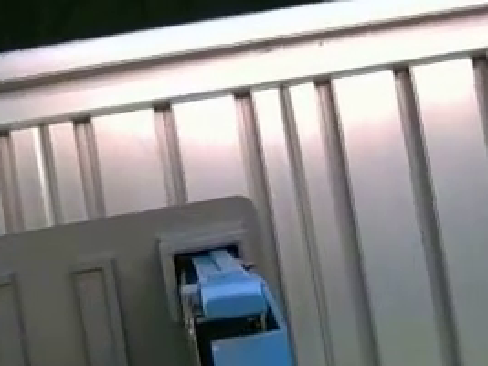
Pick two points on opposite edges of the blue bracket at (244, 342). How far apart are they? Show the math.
Actual size ≈ 2.1 cm
Edge pixels: (211, 350), (287, 332)
Size in the image = √((287 − 211)² + (350 − 332)²) = 78 px
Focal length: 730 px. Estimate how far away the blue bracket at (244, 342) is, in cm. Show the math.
Distance = focal length × actual size / size in the image = 730 × 2.1 / 78 = 19.7 cm
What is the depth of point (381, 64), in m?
0.357
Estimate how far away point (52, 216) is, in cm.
34.8
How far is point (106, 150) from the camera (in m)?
0.352
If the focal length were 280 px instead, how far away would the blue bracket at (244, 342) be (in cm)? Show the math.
Distance = focal length × actual size / size in the image = 280 × 2.1 / 78 = 7.5 cm
